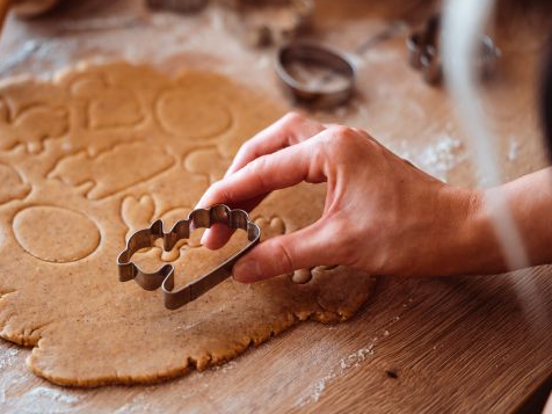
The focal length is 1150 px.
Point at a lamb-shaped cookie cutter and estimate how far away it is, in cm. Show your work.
Location: (172, 241)
Endpoints: (120, 281), (254, 223)
Span in pixels = √((254 - 120)² + (281 - 223)²) = 146 px
Real span ≈ 7.3 cm
Depth = focal length · real span / span in pixels = 1150 · 7.3 / 146 = 57.5 cm
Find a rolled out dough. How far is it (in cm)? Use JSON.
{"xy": [80, 210], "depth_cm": 61.9}
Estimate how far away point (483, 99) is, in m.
0.730
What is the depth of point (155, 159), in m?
0.655
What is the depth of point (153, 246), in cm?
60.4
